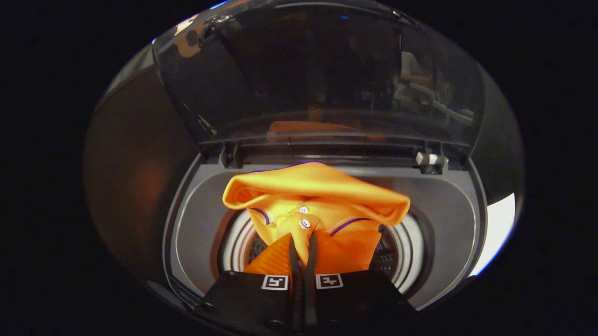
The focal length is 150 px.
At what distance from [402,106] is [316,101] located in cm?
10.9

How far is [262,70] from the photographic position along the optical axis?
0.135 meters

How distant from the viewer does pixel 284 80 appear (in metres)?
0.146

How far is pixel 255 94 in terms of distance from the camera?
164 millimetres

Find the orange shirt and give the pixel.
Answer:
[314,205]

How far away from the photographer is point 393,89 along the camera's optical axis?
0.127 meters

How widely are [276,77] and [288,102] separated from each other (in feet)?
0.137

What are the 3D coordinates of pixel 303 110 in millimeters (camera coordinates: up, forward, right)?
(86, 177, 1)

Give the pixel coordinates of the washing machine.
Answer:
(195, 219)

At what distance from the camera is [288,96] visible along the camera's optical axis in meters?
0.163

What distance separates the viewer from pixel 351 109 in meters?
0.163

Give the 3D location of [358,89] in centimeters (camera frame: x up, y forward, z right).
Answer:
(10.6, 14.1, 6.3)

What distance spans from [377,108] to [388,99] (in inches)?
0.82

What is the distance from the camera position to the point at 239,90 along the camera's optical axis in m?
0.160

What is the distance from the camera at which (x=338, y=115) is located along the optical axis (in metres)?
0.173

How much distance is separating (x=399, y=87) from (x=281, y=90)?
0.145 meters
